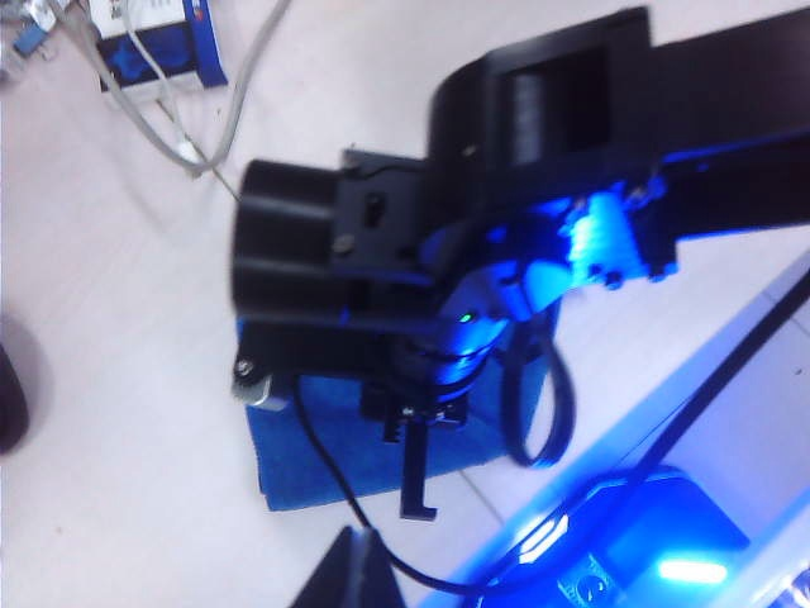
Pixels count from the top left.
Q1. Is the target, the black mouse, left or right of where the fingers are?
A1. Left, that's it.

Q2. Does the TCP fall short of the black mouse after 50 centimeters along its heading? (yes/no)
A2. no

